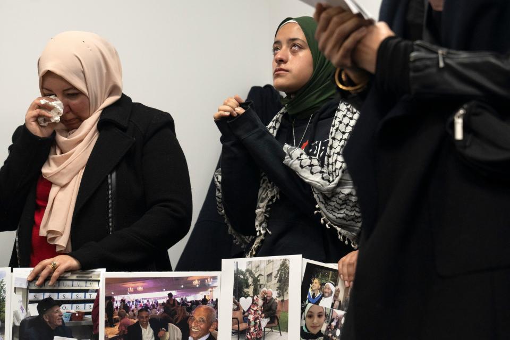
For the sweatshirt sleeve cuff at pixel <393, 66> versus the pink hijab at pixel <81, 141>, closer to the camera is the sweatshirt sleeve cuff.
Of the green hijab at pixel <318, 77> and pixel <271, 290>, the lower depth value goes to pixel <271, 290>.
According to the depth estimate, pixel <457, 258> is 178 centimeters from the camera.
